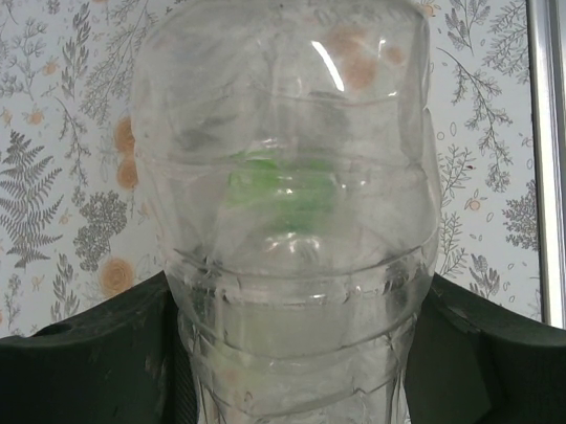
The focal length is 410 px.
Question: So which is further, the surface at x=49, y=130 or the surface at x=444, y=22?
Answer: surface at x=49, y=130

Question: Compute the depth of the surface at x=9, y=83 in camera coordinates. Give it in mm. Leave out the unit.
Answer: 484

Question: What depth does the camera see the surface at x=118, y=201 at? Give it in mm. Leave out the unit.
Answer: 424

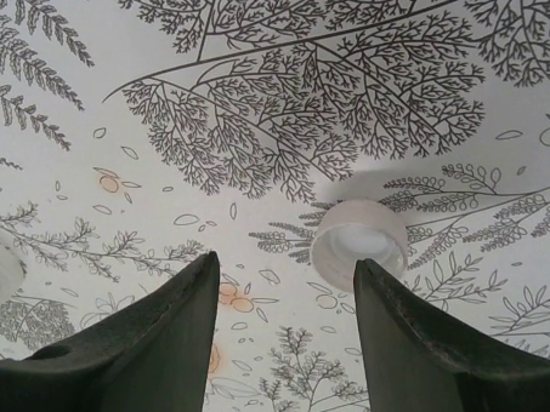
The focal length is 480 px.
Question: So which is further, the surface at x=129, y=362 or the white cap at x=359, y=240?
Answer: white cap at x=359, y=240

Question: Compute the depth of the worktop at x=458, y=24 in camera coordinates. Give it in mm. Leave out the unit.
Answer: 117

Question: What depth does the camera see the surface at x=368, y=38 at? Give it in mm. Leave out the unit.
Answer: 125

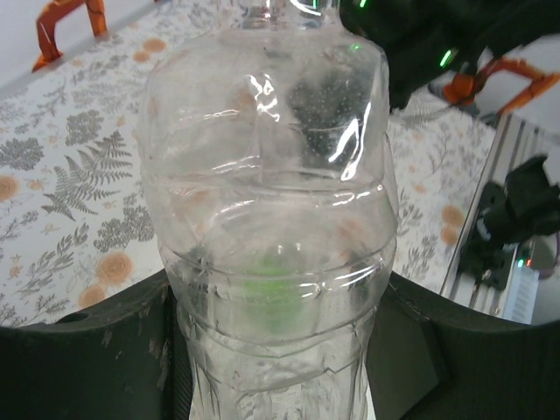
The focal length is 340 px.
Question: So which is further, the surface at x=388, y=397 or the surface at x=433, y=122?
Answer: surface at x=433, y=122

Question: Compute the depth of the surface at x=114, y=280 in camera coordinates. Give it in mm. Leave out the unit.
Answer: 419

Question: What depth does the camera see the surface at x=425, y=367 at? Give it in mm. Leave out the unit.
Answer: 72

